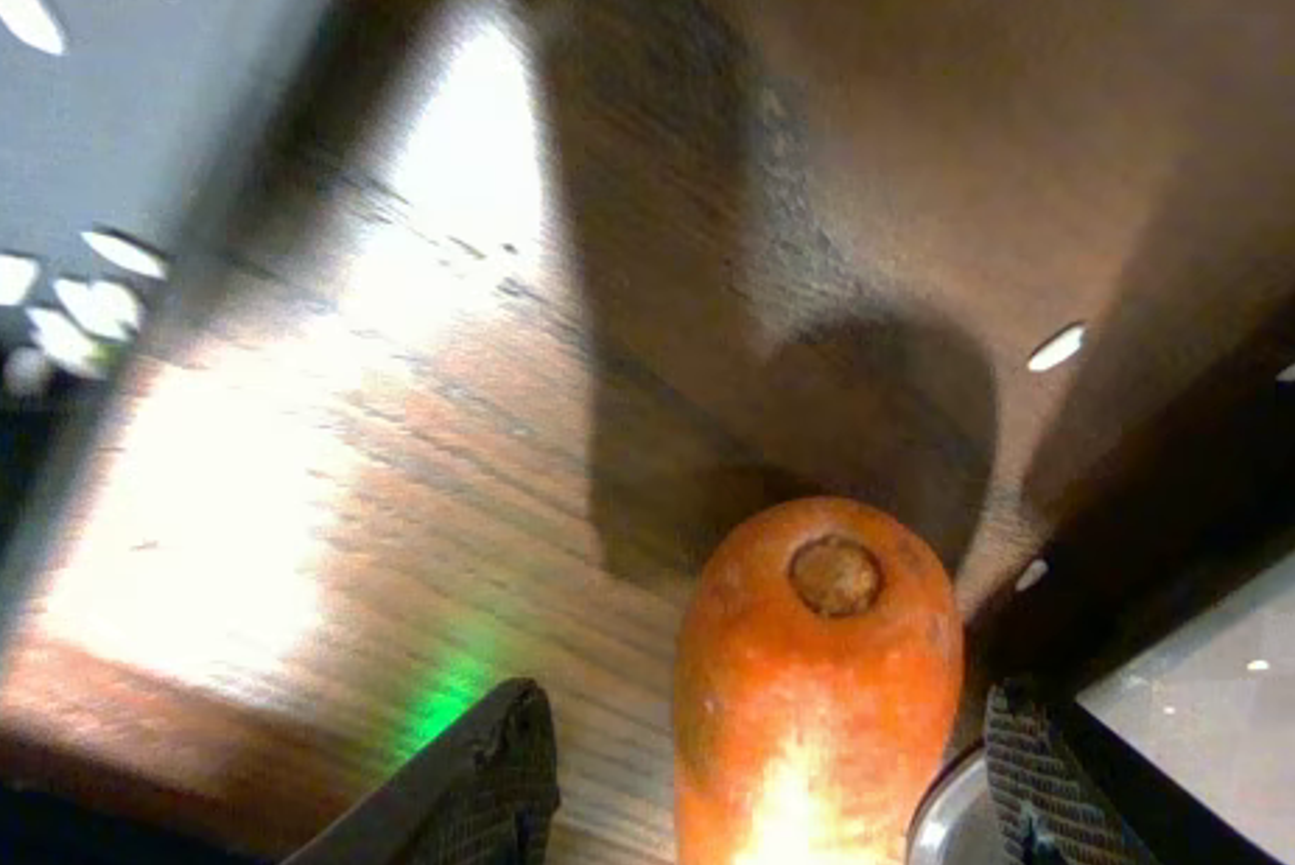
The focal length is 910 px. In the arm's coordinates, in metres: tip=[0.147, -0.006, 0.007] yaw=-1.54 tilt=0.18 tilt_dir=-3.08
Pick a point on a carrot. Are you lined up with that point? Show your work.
Carrot: pixel (823, 628)
Spot straight below the gripper: (761, 723)
Gap right in the image ~ 0.006 m
Gap up in the image ~ 0.015 m
Image right, in the arm's axes = (cos(yaw), sin(yaw)) = (cos(-1.54), sin(-1.54)) = (0.031, -1.000)
Image up, in the arm's axes = (-sin(yaw), cos(yaw)) = (1.000, 0.031)
Move = gap right * image right + gap up * image up = 0.006 * (0.031, -1.000) + 0.015 * (1.000, 0.031) = (0.015, -0.006) m
Goal = tip + move = (0.147, -0.006) + (0.015, -0.006) = (0.162, -0.012) m
Distance to move = sqrt(0.015**2 + (-0.006)**2) = 0.016 m
Lined up (within 0.02 m)? 0.016 < 0.02, so yes
